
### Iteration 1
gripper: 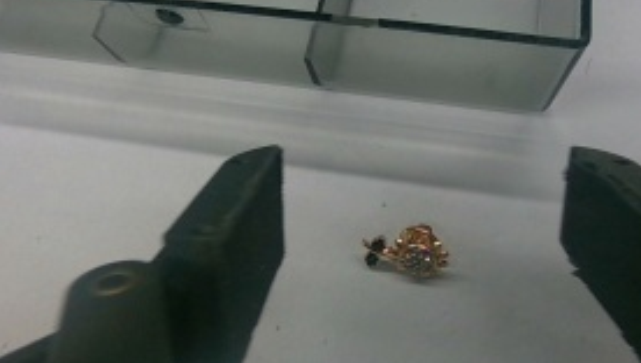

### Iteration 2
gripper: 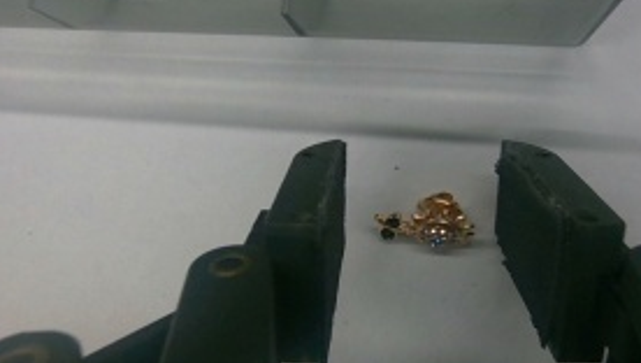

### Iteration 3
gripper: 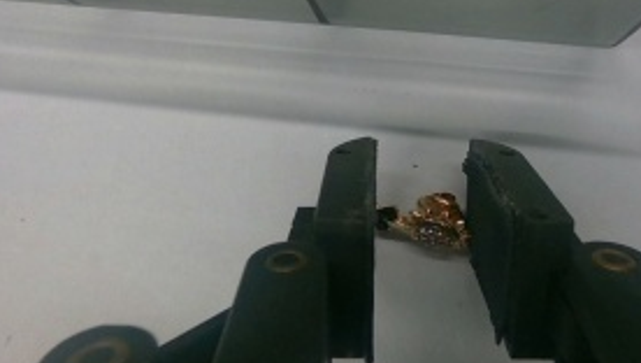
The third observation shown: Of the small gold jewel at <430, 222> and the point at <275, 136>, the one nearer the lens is the small gold jewel at <430, 222>.
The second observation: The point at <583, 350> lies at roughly 70mm from the camera.
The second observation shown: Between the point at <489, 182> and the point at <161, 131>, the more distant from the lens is the point at <161, 131>.
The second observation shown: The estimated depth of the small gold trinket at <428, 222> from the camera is 112mm.
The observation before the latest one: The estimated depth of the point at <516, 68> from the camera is 114mm.
